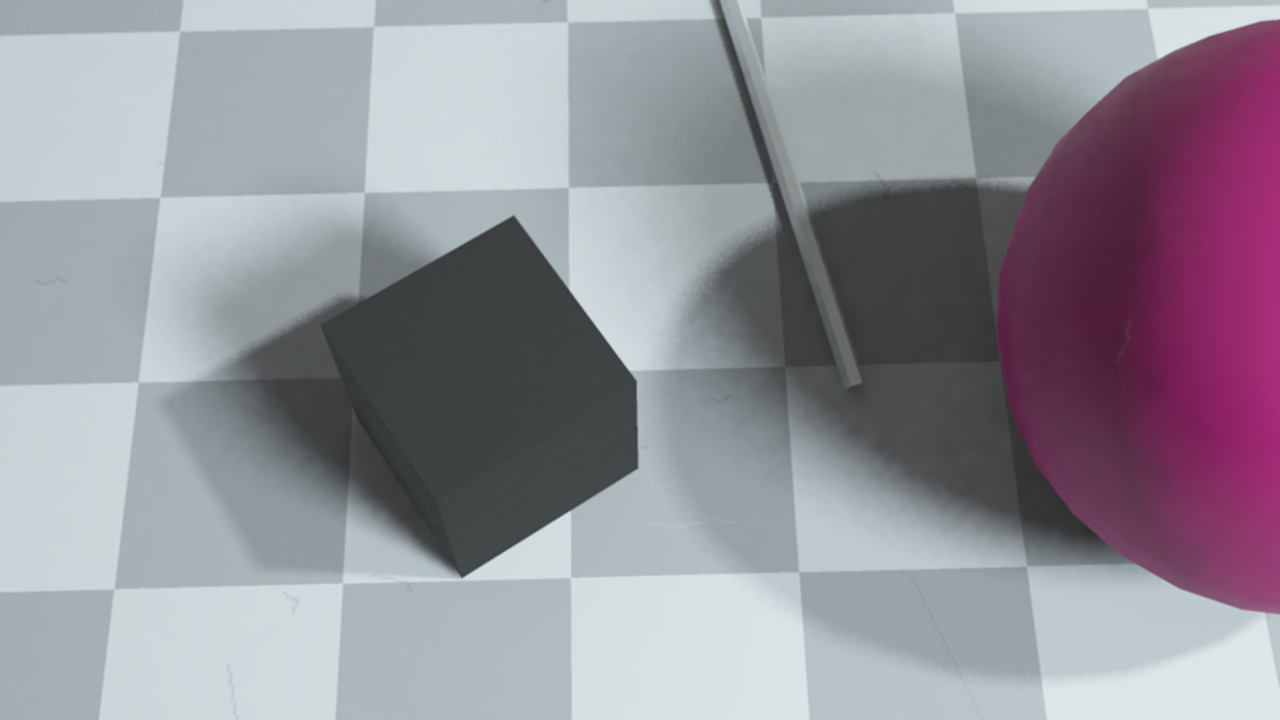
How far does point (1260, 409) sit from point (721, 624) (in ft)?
0.27

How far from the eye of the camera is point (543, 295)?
22.0 centimetres

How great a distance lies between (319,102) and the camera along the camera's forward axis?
269 millimetres

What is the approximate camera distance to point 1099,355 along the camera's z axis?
0.19 m

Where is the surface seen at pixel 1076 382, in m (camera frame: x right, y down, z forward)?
(0.050, 0.003, 0.193)

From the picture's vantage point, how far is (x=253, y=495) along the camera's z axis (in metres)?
0.24

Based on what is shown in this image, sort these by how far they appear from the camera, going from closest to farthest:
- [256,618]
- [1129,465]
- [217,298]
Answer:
1. [1129,465]
2. [256,618]
3. [217,298]

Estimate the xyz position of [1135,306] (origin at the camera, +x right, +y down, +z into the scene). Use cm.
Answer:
(5.5, -0.6, 18.5)

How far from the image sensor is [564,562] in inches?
9.26

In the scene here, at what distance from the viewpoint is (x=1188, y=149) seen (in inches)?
7.32

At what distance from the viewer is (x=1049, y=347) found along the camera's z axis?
197 millimetres

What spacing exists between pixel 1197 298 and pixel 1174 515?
0.087 feet

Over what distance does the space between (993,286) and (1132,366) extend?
6.9 cm

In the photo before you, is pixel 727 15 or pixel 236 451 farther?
pixel 727 15

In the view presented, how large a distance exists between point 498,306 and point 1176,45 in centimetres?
12.6

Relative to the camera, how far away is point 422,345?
8.55 inches

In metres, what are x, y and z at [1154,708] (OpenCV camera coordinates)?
(0.069, 0.047, 0.226)

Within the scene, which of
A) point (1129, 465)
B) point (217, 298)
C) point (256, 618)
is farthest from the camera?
point (217, 298)

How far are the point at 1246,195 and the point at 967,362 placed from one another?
0.239 feet

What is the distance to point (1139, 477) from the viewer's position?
19.1cm

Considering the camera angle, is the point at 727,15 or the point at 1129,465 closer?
the point at 1129,465

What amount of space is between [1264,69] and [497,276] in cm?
9.7

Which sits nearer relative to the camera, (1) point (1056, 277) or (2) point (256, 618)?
(1) point (1056, 277)
